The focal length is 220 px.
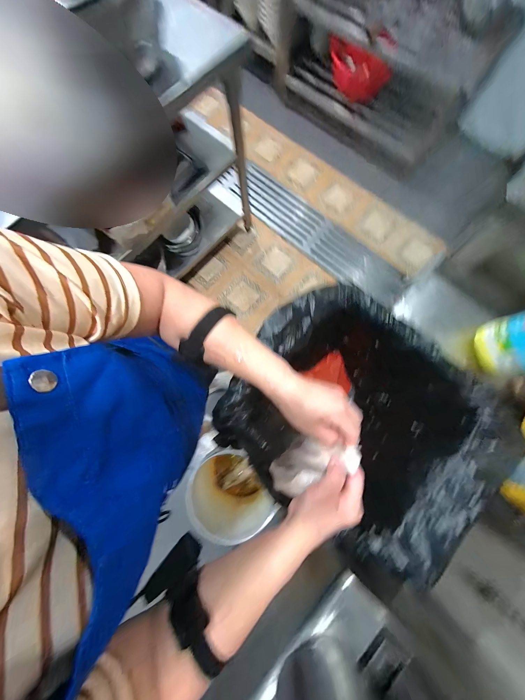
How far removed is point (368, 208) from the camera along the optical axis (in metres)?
1.44

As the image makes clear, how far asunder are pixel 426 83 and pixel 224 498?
2.40m

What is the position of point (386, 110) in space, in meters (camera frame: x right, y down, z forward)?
(0.755, -1.455, 1.359)

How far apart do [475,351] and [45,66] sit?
55.34 inches

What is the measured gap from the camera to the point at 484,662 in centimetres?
69.8

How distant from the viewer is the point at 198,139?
1.05 m

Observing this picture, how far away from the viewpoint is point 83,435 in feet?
0.55

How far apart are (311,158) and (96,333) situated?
81.56 inches

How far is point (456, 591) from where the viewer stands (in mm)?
861

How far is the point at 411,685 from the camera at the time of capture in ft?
1.18

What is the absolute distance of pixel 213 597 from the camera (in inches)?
9.89

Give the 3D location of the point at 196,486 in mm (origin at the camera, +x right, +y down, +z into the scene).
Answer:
(-312, 649, 1059)

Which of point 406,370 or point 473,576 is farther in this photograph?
point 473,576

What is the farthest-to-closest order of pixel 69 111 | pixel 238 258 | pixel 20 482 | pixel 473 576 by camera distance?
pixel 238 258
pixel 473 576
pixel 69 111
pixel 20 482

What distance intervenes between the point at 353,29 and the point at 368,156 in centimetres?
58.5

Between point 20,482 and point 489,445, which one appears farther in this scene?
point 489,445

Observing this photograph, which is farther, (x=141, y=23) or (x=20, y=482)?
(x=141, y=23)

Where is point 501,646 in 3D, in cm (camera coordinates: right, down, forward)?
(75.2, 93.3, 70.2)

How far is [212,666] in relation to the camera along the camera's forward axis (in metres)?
0.23

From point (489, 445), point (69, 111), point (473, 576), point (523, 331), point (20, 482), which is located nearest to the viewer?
point (20, 482)

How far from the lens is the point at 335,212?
5.044 ft

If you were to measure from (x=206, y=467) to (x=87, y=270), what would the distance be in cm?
113.0
